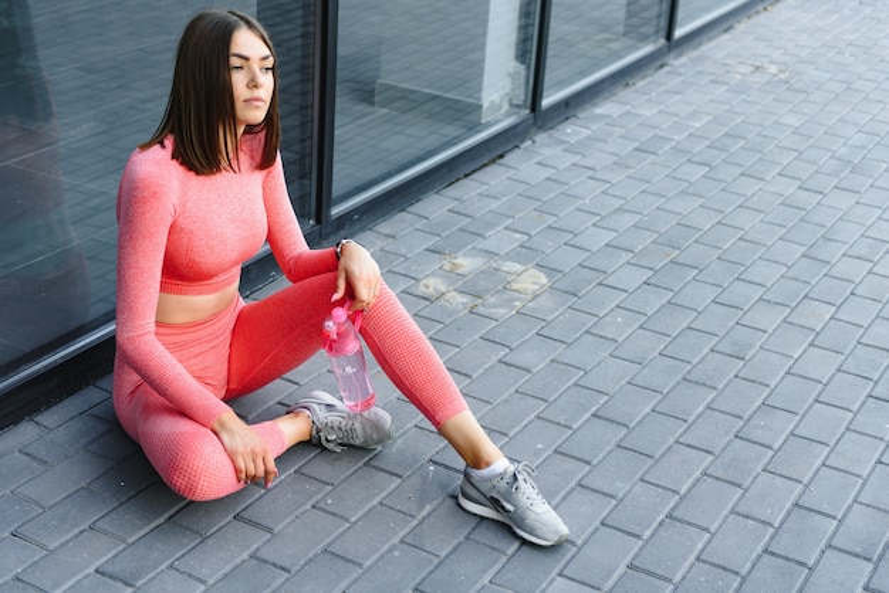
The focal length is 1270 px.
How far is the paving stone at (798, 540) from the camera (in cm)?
362.7
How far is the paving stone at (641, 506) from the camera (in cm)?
371.1
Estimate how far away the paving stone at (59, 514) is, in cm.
353.5
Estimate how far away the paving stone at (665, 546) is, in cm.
353.7
